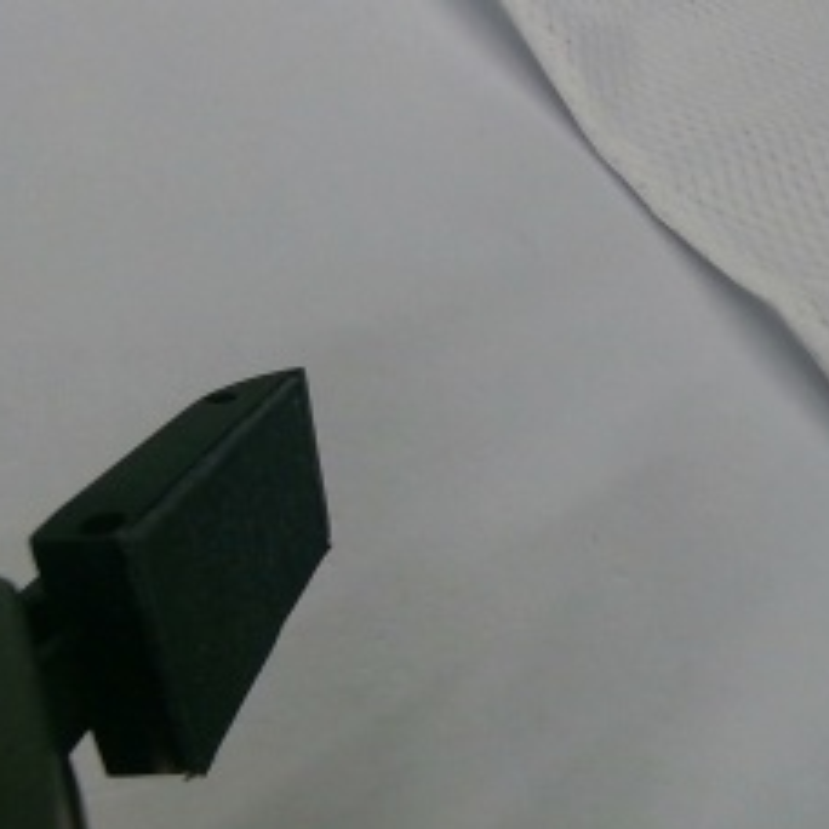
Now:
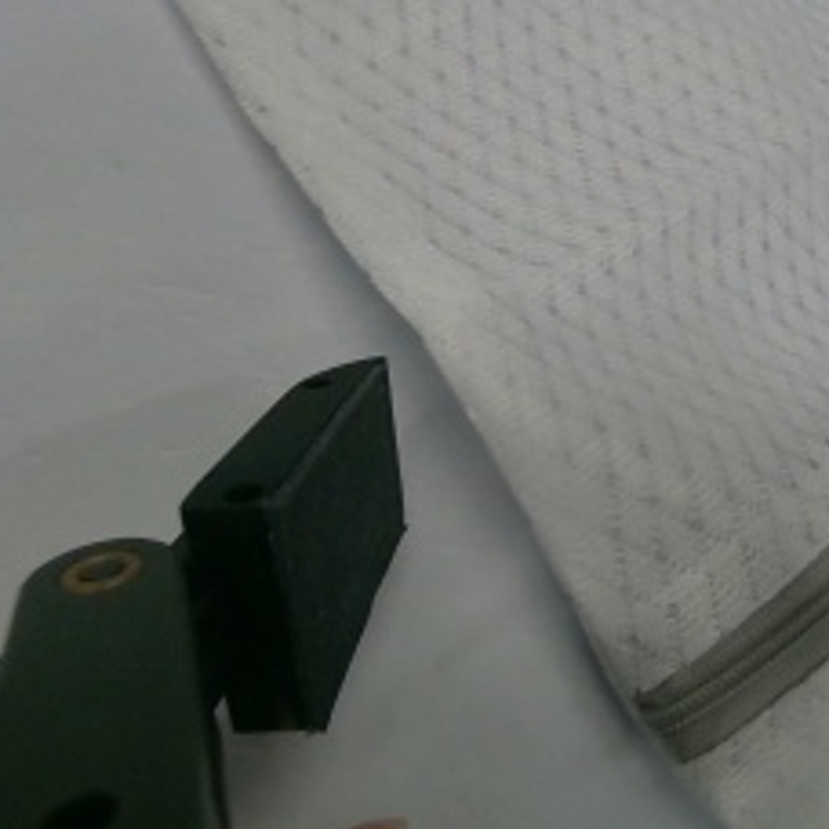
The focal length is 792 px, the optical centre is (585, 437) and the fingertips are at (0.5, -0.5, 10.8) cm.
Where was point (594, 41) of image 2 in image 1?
out of view
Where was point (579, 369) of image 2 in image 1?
out of view
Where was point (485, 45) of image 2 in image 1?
[770, 177]
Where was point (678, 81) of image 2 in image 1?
out of view
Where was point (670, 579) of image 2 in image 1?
out of view
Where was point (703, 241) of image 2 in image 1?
out of view
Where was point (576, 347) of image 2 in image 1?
out of view
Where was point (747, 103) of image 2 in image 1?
out of view
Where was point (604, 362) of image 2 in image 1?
out of view
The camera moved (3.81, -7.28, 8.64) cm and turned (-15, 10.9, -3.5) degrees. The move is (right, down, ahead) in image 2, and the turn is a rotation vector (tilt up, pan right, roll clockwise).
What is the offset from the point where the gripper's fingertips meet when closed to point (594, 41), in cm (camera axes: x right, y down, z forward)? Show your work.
Match in image 1: out of view, so can't triangulate
Depth by eye ≈ 15.1 cm
Right of the camera = (x - centre x) · depth / focal length = (594 - 585) · 15.1 / 792 = 0.2 cm
Down from the camera = (y - centre y) · depth / focal length = (41 - 437) · 15.1 / 792 = -7.5 cm
Offset = (right, down, depth) - fingertips = (0.2, -7.5, 15.1) - (0.5, -0.5, 10.8) = (-0.3, -7.0, 4.3) cm
Between the fingers? no
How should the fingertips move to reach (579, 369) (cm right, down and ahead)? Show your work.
Match in image 1: out of view, so can't triangulate
Depth by eye ≈ 13.0 cm
Right of the camera = (x - centre x) · depth / focal length = (579 - 585) · 13.0 / 792 = -0.1 cm
Down from the camera = (y - centre y) · depth / focal length = (369 - 437) · 13.0 / 792 = -1.1 cm
Offset = (right, down, depth) - fingertips = (-0.1, -1.1, 13.0) - (0.5, -0.5, 10.8) = (-0.6, -0.6, 2.2) cm
Between the fingers? no
